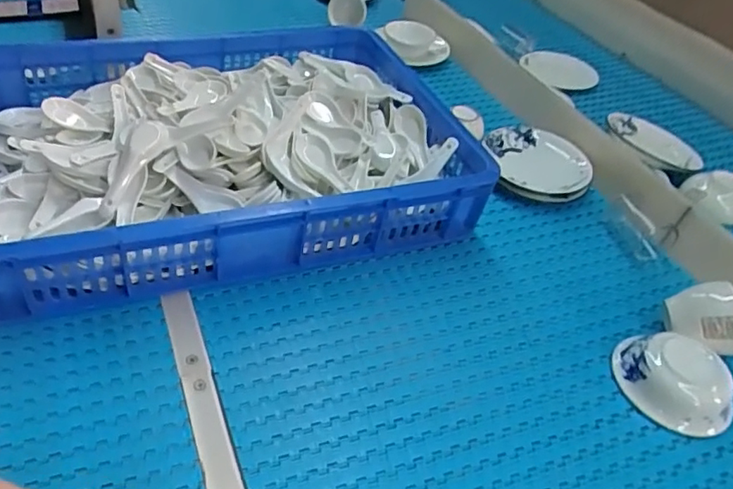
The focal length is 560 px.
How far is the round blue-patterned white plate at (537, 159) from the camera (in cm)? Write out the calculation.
Endpoints: (482, 141), (589, 185)
Physical size ≈ 16.8 cm
Apparent size = sqrt((589 - 482)^2 + (185 - 141)^2) = 116 px
Distance from the camera = focal length * physical size / apparent size = 560 * 16.8 / 116 = 81.1 cm
